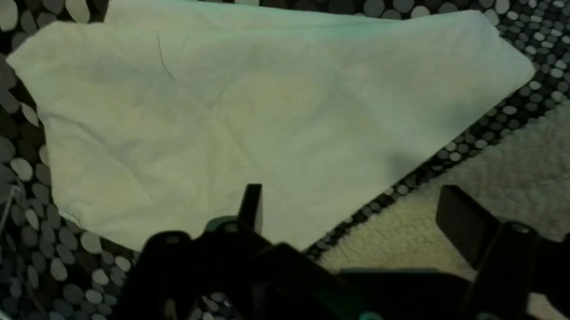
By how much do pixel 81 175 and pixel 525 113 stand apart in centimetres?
62.7

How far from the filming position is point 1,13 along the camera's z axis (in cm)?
48.7

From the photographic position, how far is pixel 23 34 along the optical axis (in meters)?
0.486

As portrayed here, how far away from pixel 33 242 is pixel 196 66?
53.8cm

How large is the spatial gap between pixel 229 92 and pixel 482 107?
0.308m

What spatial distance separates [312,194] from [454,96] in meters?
0.213

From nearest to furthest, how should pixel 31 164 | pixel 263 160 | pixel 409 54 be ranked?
pixel 409 54, pixel 263 160, pixel 31 164

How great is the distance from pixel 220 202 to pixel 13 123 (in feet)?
1.326

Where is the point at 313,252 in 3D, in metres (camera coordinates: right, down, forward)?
(0.039, 0.136, 0.484)

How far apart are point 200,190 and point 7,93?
1.219ft

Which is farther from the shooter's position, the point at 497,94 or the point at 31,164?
the point at 31,164

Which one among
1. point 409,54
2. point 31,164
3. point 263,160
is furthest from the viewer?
point 31,164

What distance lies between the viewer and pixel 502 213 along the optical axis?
39.0 cm

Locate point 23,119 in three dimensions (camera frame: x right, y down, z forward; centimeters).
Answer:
(-45.0, -7.1, 55.8)

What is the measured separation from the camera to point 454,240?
14.5cm

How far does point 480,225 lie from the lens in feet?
0.413

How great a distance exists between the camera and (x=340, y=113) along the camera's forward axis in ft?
1.329

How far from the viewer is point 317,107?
0.406m

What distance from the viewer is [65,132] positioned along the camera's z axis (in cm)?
49.6

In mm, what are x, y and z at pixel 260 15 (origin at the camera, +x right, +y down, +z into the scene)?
(-32, -174, 387)

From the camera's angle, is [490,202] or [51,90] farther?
[51,90]

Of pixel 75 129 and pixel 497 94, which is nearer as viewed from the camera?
pixel 497 94

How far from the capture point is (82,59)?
17.19 inches
